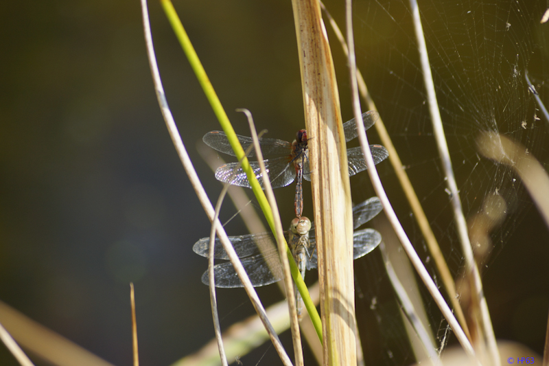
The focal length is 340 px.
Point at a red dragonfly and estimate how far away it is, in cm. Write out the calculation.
Position in the image: (289, 158)
Endpoints: (217, 168), (385, 149)
Span in the image = sqrt((385 - 217)**2 + (168 - 149)**2) = 169 px
Real span ~ 5.3 cm
Distance = focal length * real span / span in the image = 340 * 5.3 / 169 = 10.7 cm
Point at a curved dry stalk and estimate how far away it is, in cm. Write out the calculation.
Position in the image: (411, 310)
Endpoints: (379, 244), (438, 365)
Span in the image = sqrt((438 - 379)**2 + (365 - 244)**2) = 135 px
Real span ~ 3.7 cm
Distance = focal length * real span / span in the image = 340 * 3.7 / 135 = 9.3 cm
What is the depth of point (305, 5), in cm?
5.8
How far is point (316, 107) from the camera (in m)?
0.06
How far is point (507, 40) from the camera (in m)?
0.14
